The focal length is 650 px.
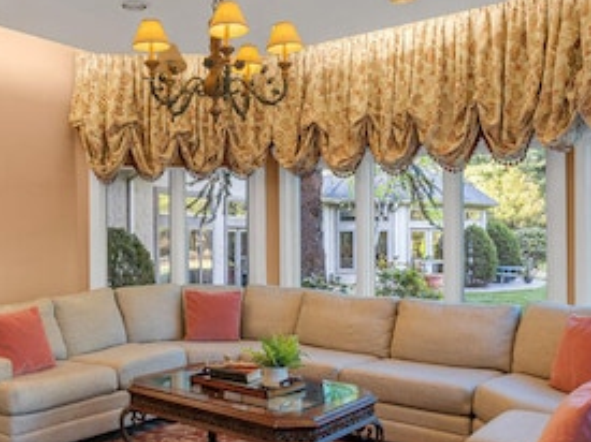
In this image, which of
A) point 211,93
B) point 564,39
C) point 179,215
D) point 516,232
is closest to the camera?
point 211,93

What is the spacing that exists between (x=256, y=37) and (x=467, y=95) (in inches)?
60.5

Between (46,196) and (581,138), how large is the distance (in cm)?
393

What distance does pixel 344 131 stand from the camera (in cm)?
520

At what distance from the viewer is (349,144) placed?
5181mm

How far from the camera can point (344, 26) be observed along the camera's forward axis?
4654 millimetres

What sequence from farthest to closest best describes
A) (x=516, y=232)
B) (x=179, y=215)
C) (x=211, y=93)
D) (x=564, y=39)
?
1. (x=179, y=215)
2. (x=516, y=232)
3. (x=564, y=39)
4. (x=211, y=93)

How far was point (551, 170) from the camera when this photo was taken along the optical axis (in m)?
4.74

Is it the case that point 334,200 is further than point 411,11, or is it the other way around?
point 334,200

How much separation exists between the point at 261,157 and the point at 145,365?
2.09 meters

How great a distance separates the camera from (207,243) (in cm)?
614

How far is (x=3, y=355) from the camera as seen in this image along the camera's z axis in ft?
12.3

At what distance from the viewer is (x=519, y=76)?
449 cm

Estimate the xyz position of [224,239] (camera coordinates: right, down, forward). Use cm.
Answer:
(-69, 18, 608)

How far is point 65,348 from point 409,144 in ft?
9.49

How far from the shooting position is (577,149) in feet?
15.0

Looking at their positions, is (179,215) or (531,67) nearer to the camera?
(531,67)

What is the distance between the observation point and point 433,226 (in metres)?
5.34

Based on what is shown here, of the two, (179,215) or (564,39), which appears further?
(179,215)

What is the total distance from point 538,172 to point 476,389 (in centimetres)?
176

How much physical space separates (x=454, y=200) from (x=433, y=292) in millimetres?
743

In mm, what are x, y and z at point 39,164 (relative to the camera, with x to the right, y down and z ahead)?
(-2120, -472, 5118)

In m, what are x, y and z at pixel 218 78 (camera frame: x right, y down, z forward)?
(-0.41, -0.73, 3.33)
